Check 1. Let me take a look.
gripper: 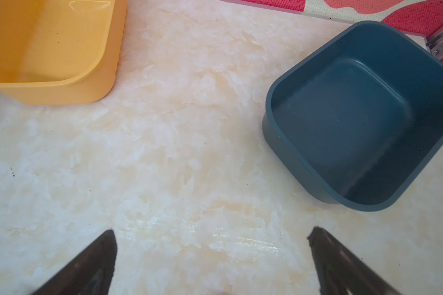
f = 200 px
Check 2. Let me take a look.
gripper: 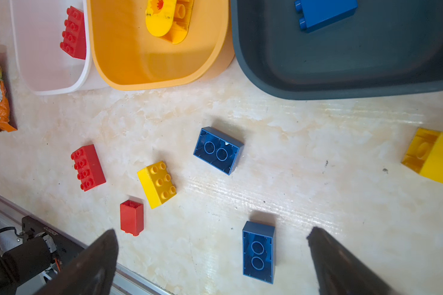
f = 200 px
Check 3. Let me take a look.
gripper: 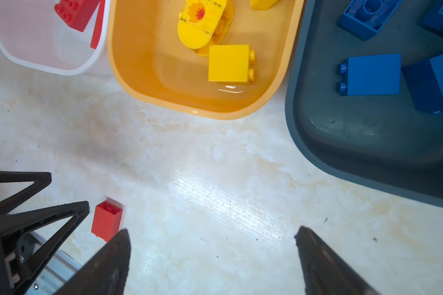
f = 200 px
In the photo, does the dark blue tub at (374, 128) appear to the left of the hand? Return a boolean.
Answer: False
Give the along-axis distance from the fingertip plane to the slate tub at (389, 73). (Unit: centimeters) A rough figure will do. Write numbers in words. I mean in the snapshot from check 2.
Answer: Ten centimetres
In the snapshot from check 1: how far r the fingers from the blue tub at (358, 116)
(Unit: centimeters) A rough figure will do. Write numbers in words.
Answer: Thirty-one centimetres
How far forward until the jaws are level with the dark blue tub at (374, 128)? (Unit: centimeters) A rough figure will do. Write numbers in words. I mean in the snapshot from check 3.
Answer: Ten centimetres
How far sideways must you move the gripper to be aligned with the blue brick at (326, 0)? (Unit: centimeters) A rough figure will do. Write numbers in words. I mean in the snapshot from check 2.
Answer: Right: ten centimetres
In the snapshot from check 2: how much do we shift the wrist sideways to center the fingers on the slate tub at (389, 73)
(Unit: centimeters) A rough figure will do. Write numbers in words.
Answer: Right: fifteen centimetres
